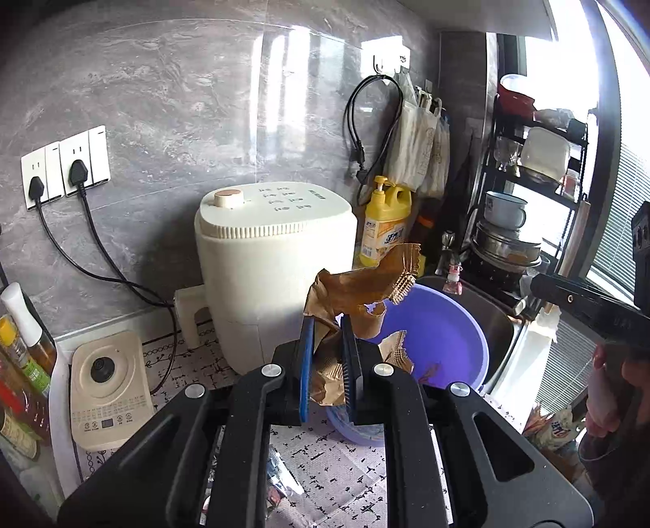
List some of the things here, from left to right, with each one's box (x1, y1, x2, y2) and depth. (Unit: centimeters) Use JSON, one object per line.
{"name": "white air fryer", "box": [175, 182, 357, 374], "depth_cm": 24.0}
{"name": "yellow detergent bottle", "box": [360, 176, 412, 266], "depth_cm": 58.5}
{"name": "purple plastic basin", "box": [368, 284, 489, 390], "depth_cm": 29.7}
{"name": "white plastic bag", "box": [384, 73, 439, 191], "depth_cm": 56.3}
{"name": "kitchen sink", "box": [417, 275, 524, 391], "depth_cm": 49.5}
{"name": "white plastic bag", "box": [418, 99, 450, 198], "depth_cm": 64.1}
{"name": "stainless steel pot", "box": [470, 240, 532, 276], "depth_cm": 53.9}
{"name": "stainless steel pot", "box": [472, 220, 541, 271], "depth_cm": 50.7}
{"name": "black dish rack", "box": [475, 96, 588, 319], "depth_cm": 48.2}

